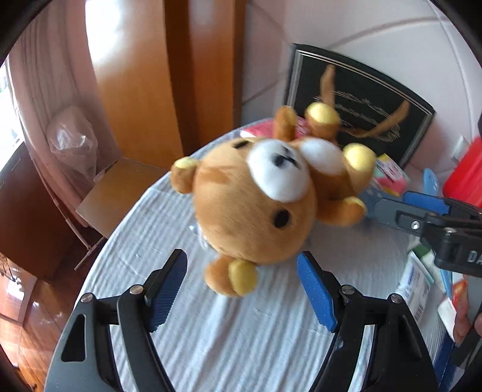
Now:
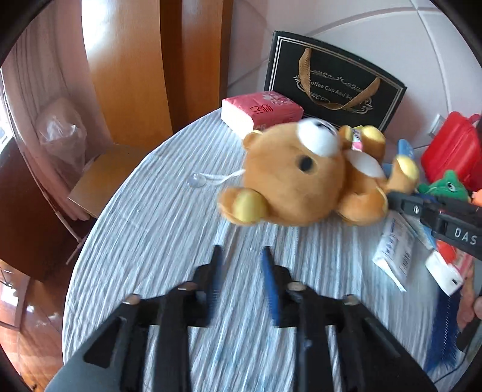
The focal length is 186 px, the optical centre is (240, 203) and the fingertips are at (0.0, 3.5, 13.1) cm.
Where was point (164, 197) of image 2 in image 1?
[165, 242]
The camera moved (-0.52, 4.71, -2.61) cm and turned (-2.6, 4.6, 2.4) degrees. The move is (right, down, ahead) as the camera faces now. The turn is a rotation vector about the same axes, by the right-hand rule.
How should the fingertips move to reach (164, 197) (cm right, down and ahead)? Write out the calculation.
Match in image 1: (165, 242)
Lens distortion: too large to triangulate
Depth ≈ 21.6 cm
Right of the camera ≈ -9.3 cm
Down from the camera ≈ -0.8 cm
From the fingertips = (right, down, depth) - fingertips = (-9.3, -0.8, 21.6) - (0.0, 3.5, 13.1) = (-9.3, -4.3, 8.5) cm
Would closing now pinch that exact spot? no
